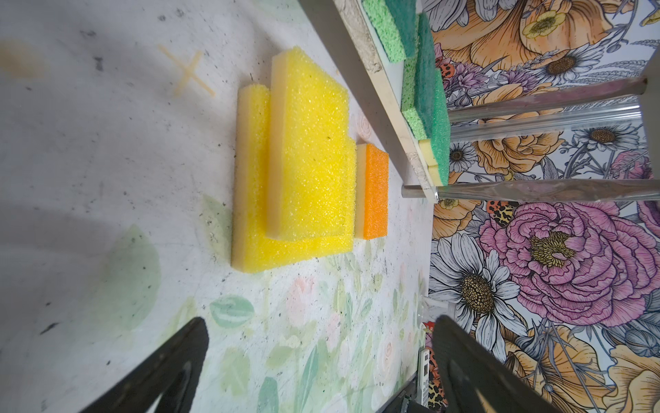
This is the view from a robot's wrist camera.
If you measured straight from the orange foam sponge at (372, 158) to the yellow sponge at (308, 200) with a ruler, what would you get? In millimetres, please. The distance separating the orange foam sponge at (372, 158) and the yellow sponge at (308, 200) is roughly 172mm.
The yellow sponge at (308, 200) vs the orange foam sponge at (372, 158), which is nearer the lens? Of the yellow sponge at (308, 200) and the orange foam sponge at (372, 158), the one in front from the camera's view is the yellow sponge.
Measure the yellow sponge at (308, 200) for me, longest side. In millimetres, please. Tip to tip, the yellow sponge at (308, 200) measures about 113mm.
